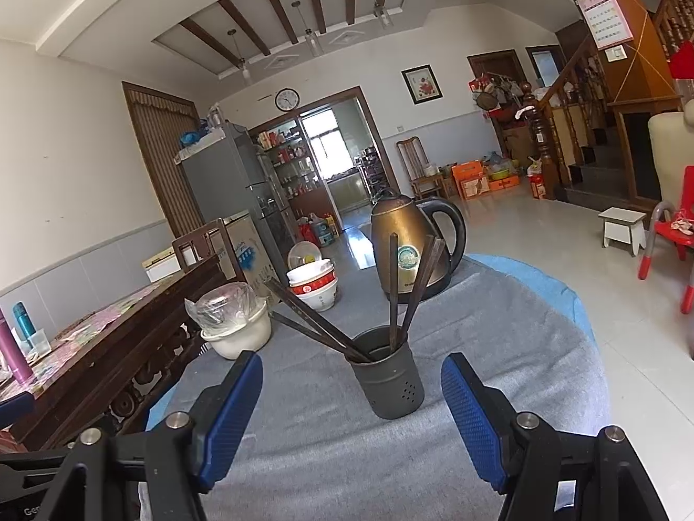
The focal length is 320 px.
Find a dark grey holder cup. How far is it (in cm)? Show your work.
Position in the image: (391, 383)
Edge pixels: (360, 384), (414, 360)
Apparent size = √((414 - 360)² + (384 - 360)²) = 59 px
Actual size ≈ 6.7 cm
Depth = focal length × actual size / apparent size = 320 × 6.7 / 59 = 36.3 cm
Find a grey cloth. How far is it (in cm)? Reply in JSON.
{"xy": [330, 490], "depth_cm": 29.3}
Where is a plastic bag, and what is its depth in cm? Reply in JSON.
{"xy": [225, 309], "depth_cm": 63.6}
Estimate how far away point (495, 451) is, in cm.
6.8
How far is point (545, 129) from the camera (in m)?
2.510
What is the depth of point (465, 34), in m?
3.880
